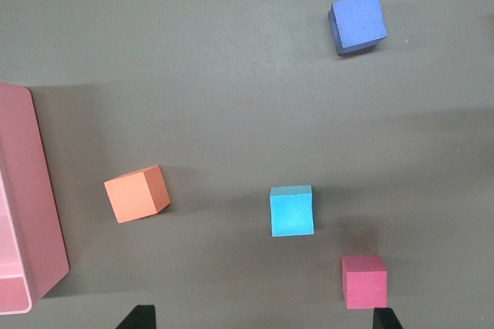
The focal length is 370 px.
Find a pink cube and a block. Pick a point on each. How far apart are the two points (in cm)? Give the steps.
Pink cube: at (364, 272), depth ≈ 52.4 cm
Block: at (355, 17), depth ≈ 46.3 cm
Difference across the image ≈ 33.8 cm
Depth difference = 52.4 − 46.3 = 6.1 cm
Straight-line distance = √(difference across the image² + depth difference²) = √(33.8² + 6.1²) = 34.3 cm
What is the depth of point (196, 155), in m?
0.56
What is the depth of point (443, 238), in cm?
57.9
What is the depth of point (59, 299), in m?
0.61
